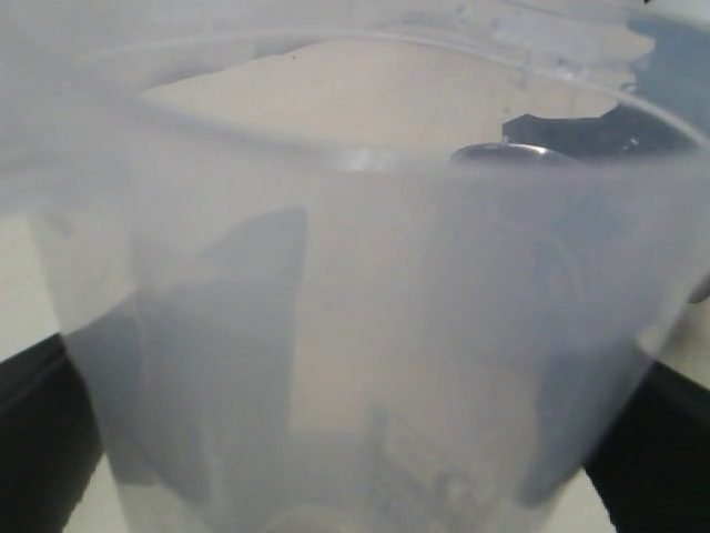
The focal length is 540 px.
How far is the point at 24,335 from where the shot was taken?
23.4cm

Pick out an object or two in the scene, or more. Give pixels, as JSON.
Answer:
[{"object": "beaker", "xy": [355, 334]}]
